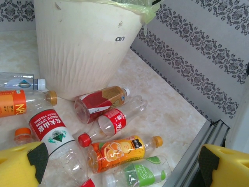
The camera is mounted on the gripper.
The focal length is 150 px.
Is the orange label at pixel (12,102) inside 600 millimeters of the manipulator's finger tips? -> Yes.
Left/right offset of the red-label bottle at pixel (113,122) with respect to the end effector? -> Left: 25 millimeters.
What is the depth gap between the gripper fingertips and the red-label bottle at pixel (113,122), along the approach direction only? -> 245 millimeters.
